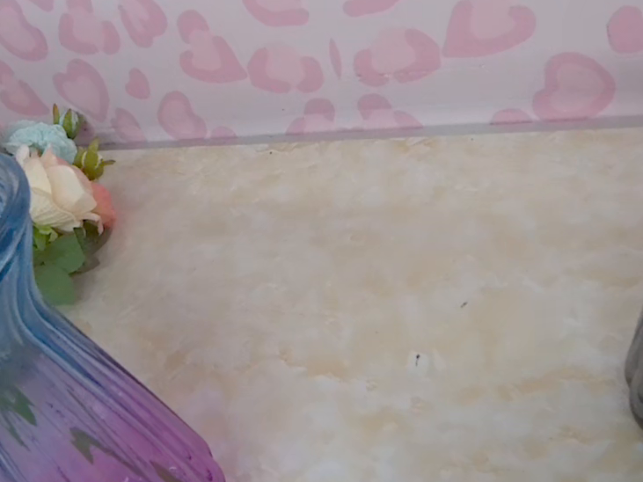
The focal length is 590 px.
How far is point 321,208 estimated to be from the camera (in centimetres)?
48.6

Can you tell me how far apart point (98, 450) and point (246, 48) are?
16.08 inches

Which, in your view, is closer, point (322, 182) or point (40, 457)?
point (40, 457)

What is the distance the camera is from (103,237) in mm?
530

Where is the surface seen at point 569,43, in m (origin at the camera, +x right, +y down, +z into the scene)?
(0.188, -0.144, 0.478)

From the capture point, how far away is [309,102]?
0.57 m

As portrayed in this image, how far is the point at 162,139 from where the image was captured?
2.169ft

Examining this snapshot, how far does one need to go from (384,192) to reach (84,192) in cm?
24.2

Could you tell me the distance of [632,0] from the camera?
44.7 cm

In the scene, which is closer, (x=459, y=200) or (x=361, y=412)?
(x=361, y=412)

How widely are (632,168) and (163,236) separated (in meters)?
0.36

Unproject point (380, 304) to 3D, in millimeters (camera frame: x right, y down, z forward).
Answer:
(37, 39, 407)

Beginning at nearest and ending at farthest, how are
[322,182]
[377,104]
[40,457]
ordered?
[40,457] → [322,182] → [377,104]

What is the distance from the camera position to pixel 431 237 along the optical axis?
1.438ft

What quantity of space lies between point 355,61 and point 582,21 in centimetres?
17.8

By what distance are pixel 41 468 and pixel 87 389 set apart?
31 mm

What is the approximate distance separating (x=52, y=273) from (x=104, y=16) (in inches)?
10.32

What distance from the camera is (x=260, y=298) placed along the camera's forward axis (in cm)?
43.4

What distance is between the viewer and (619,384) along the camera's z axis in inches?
13.25

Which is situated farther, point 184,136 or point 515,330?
point 184,136

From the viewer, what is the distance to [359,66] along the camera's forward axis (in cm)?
53.6

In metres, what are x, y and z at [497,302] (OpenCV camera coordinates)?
(0.107, 0.035, 0.389)

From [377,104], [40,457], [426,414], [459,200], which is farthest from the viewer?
[377,104]
